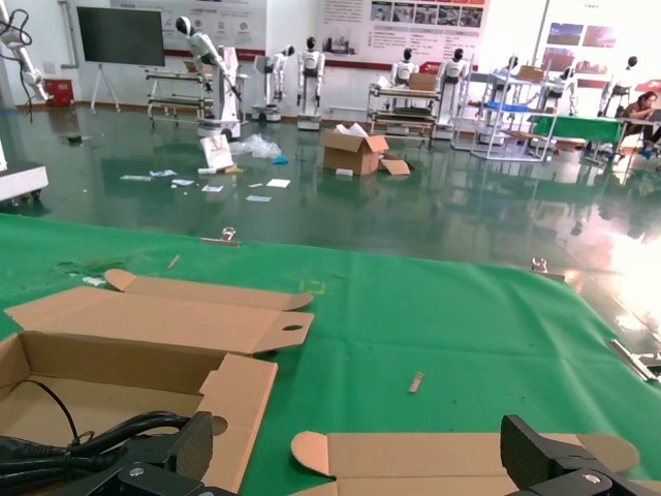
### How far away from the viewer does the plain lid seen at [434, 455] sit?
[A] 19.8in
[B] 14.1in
[B] 14.1in

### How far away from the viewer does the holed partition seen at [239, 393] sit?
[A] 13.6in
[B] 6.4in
[A] 13.6in

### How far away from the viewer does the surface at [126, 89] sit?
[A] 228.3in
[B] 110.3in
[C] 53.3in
[A] 228.3in

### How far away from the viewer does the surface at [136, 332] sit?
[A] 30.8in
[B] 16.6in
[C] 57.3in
[B] 16.6in

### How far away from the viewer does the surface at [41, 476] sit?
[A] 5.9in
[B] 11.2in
[B] 11.2in

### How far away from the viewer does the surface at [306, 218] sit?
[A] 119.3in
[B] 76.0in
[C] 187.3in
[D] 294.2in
[A] 119.3in

